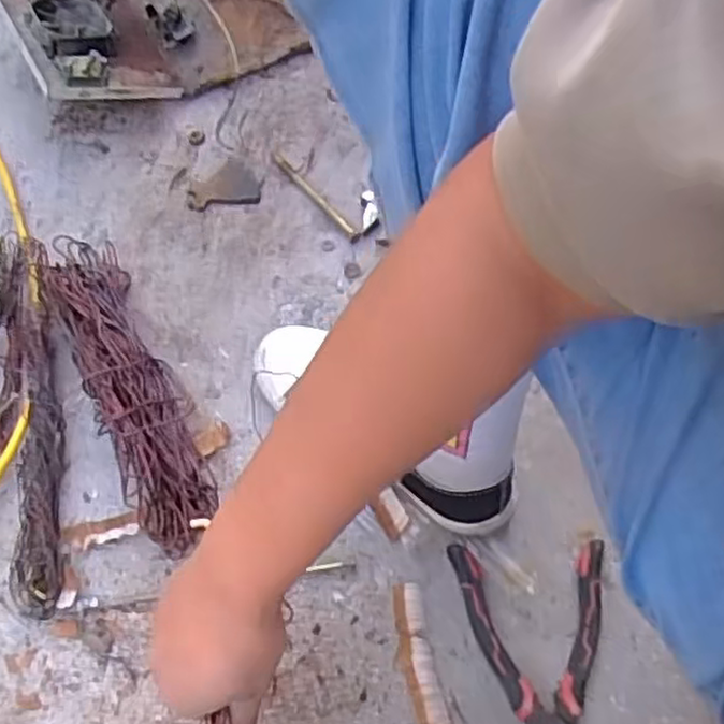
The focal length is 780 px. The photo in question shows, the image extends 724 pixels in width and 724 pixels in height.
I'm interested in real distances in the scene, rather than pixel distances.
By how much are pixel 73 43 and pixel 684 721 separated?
32.54 inches

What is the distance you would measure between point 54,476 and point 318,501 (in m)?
0.348

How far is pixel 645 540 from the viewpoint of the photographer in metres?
0.378

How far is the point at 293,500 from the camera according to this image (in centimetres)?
36.0

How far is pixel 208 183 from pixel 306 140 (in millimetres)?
116

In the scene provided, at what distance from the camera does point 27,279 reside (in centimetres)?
69.0

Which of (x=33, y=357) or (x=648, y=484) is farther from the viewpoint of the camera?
(x=33, y=357)

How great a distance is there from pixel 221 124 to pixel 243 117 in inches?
0.97

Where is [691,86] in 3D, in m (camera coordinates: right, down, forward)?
(0.083, -0.070, 0.205)

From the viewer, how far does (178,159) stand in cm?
81.8

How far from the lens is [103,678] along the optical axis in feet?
1.892

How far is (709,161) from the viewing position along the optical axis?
205 millimetres

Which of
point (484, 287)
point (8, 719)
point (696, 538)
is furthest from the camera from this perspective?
point (8, 719)

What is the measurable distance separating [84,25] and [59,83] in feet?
0.291

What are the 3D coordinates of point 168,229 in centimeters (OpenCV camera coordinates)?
(-19.5, -13.2, 77.0)

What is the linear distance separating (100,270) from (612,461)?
1.636 ft

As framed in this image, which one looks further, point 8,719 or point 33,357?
point 33,357

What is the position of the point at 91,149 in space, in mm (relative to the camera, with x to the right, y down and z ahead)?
(-292, -228, 826)

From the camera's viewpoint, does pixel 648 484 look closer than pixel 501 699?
Yes

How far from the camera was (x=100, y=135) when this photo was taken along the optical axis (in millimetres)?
832

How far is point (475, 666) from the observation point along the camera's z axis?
0.607m

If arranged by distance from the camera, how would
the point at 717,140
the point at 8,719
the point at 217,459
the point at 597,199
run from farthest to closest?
the point at 217,459
the point at 8,719
the point at 597,199
the point at 717,140

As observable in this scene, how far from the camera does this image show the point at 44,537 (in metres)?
0.591
